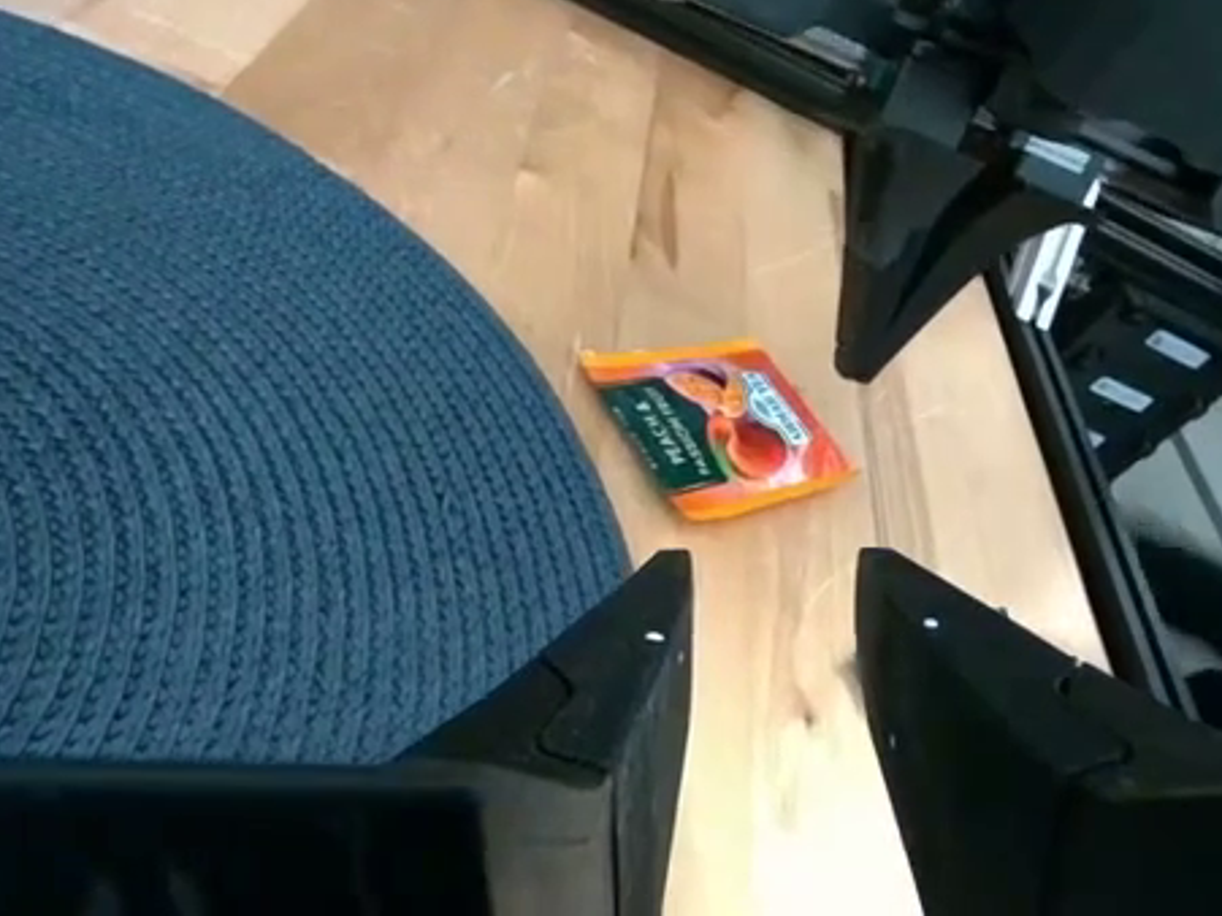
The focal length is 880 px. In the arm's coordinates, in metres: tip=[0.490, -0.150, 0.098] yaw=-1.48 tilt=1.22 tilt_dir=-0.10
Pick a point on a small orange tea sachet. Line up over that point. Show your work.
Small orange tea sachet: at (735, 445)
Going straight down, the gripper lands at: (494, 857)
Error right in the picture ~ 0.053 m
Error up in the picture ~ 0.128 m
Picture right, in the arm's axes = (cos(yaw), sin(yaw)) = (cos(-1.48), sin(-1.48)) = (0.091, -0.996)
Picture up, in the arm's axes = (-sin(yaw), cos(yaw)) = (0.996, 0.091)
Move = error right * picture right + error up * picture up = 0.053 * (0.091, -0.996) + 0.128 * (0.996, 0.091) = (0.132, -0.041) m
Target = tip + move = (0.490, -0.150) + (0.132, -0.041) = (0.622, -0.191) m
Length of the move = sqrt(0.132**2 + (-0.041)**2) = 0.138 m
Lined up before moving (within 0.02 m)? 0.138 >= 0.02, so no
